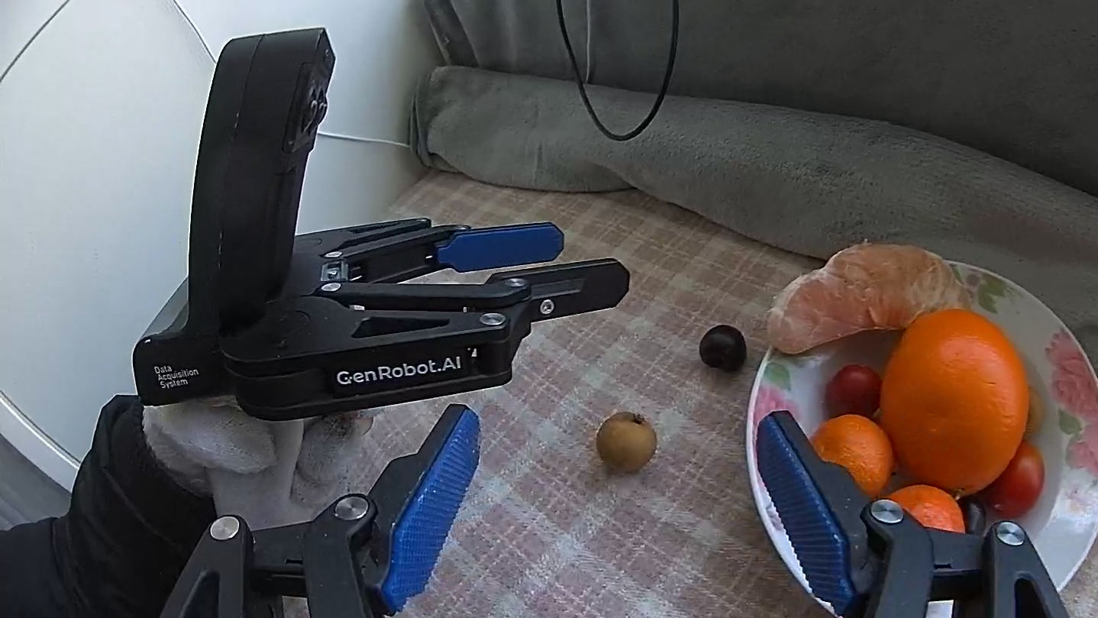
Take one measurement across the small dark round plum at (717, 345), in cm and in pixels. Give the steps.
Actual span ≈ 2.4 cm
Opposite edges: (700, 340), (746, 354)
Span in pixels = √((746 - 700)² + (354 - 340)²) = 48 px
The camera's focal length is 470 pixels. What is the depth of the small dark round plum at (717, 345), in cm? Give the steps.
Depth = focal length × actual span / span in pixels = 470 × 2.4 / 48 = 23.5 cm
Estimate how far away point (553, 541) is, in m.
0.194
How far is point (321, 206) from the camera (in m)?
0.403
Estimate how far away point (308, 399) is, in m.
0.098
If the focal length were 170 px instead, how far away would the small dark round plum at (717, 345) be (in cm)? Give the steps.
Depth = focal length × actual span / span in pixels = 170 × 2.4 / 48 = 8.5 cm
